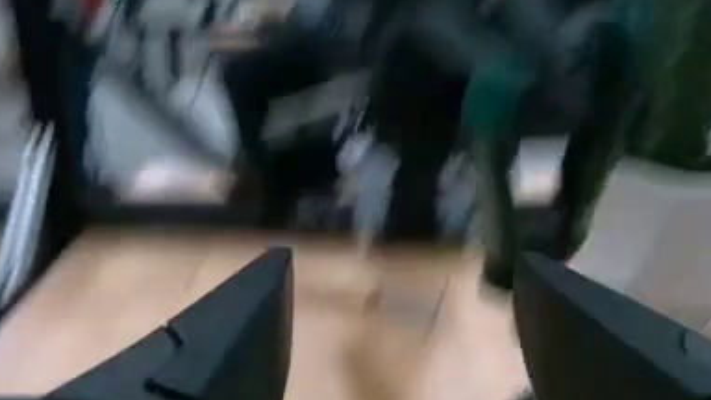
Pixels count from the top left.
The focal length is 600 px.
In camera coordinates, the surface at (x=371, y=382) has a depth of 0.425 m.
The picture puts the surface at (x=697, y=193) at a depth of 0.400 m.
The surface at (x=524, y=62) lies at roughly 0.213 m from the camera.
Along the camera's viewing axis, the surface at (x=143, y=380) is 0.063 m out.
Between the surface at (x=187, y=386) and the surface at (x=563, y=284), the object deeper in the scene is the surface at (x=563, y=284).
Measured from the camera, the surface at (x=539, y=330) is 0.094 m away.
